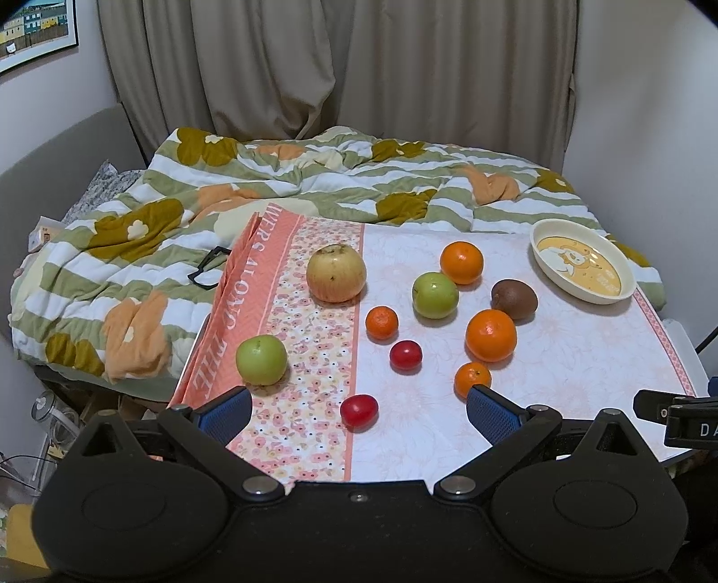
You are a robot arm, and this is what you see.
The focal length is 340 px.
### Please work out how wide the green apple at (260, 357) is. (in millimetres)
51 mm

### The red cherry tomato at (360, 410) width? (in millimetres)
35 mm

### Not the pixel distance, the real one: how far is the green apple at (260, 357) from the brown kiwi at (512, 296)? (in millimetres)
289 mm

